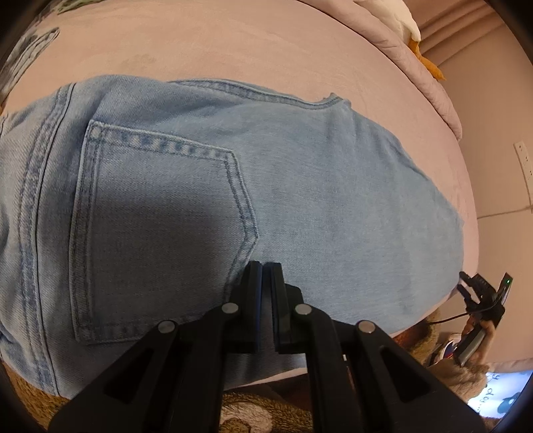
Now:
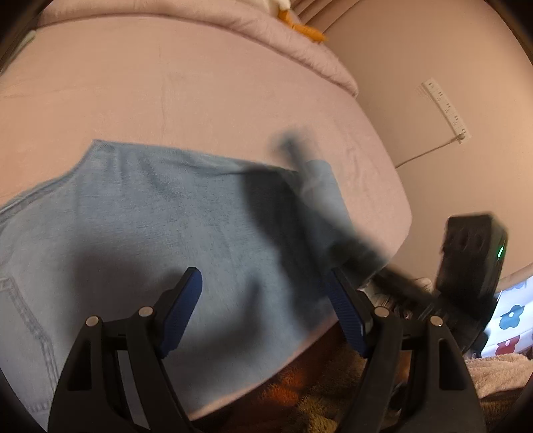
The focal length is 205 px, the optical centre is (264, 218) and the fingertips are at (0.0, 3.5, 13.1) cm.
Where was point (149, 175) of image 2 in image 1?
[375, 143]
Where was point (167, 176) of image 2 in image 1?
[386, 150]
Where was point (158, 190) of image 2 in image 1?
[379, 156]
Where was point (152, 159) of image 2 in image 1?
[380, 133]
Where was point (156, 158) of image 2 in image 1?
[382, 133]
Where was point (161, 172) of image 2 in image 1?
[384, 145]
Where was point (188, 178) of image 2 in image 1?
[394, 158]
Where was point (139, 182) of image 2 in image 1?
[368, 143]
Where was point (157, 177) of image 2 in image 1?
[381, 147]
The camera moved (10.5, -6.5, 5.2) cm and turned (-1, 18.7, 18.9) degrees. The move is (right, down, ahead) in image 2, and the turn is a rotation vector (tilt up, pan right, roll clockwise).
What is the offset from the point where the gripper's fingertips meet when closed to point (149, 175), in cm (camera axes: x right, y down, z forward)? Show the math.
In image 1: (375, 143)
Lens distortion: too large to triangulate
Depth: about 12.6 cm
Right of the camera: about -8.2 cm
Down from the camera: about -3.0 cm
From the fingertips = (right, down, depth) - fingertips = (-8.2, -3.0, 12.6) - (0.0, 3.5, 13.1) = (-8.2, -6.5, -0.5) cm
Between the fingers? no
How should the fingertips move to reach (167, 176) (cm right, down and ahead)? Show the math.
In image 1: (386, 150)
Lens distortion: too large to triangulate
Depth: about 13.3 cm
Right of the camera: about -7.0 cm
Down from the camera: about -3.0 cm
From the fingertips = (right, down, depth) - fingertips = (-7.0, -3.0, 13.3) - (0.0, 3.5, 13.1) = (-7.0, -6.5, 0.2) cm
Between the fingers? no
